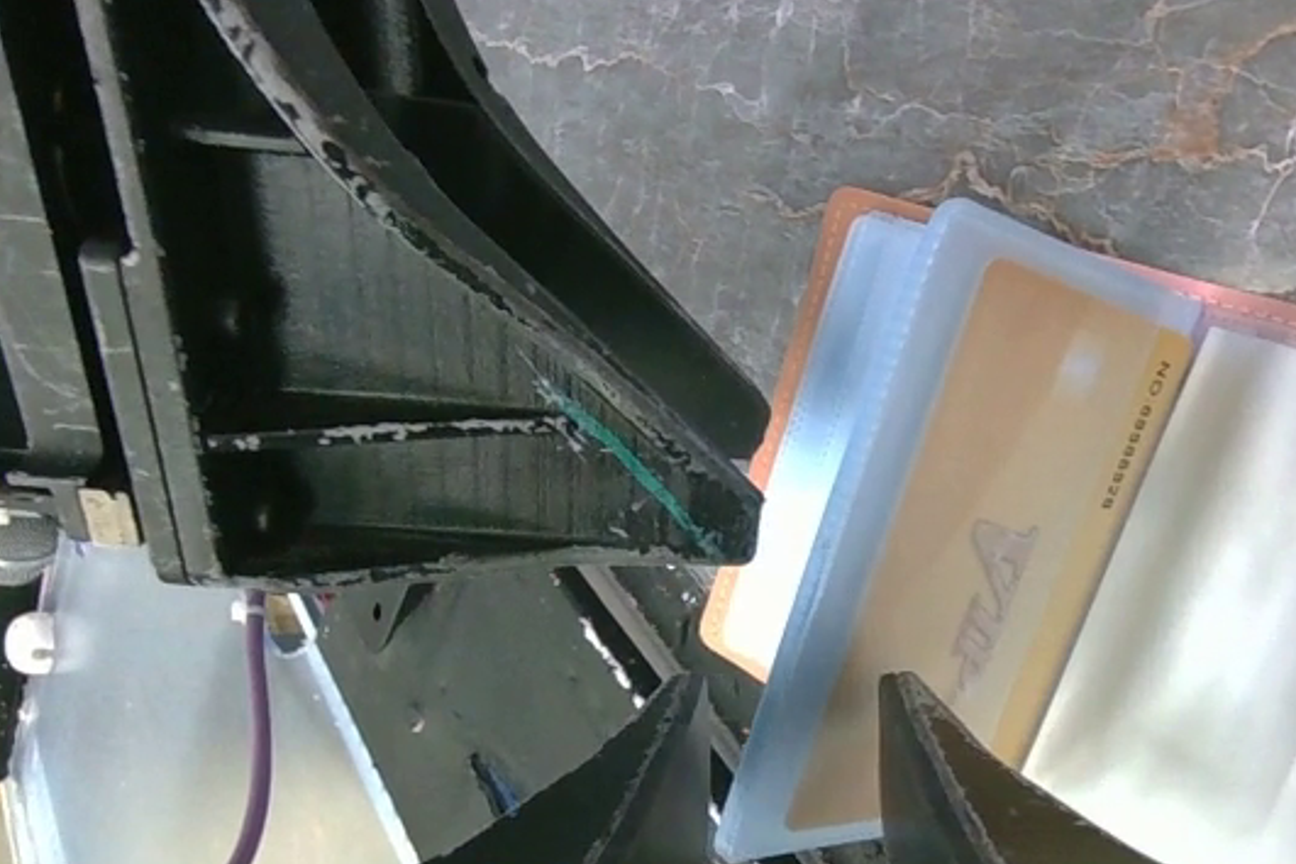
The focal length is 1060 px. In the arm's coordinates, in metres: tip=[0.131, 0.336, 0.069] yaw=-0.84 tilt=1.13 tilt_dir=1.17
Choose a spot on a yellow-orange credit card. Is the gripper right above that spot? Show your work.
Yellow-orange credit card: at (992, 569)
Spot straight below the gripper: (1016, 683)
Offset right in the picture ≈ 0.014 m, after correcting for the viewing angle (in raw pixels, the point is left of the landing spot)
Offset up in the picture ≈ 0.018 m
Picture right, in the arm's axes = (cos(yaw), sin(yaw)) = (cos(-0.84), sin(-0.84)) = (0.667, -0.745)
Picture up, in the arm's axes = (-sin(yaw), cos(yaw)) = (0.745, 0.667)
Move = offset right × picture right + offset up × picture up = 0.014 × (0.667, -0.745) + 0.018 × (0.745, 0.667) = (0.023, 0.002) m
New position = tip + move = (0.131, 0.336) + (0.023, 0.002) = (0.154, 0.338) m
Distance to move = √(0.023² + 0.002²) = 0.023 m
Lined up (within 0.02 m)? 0.023 ≥ 0.02, so no
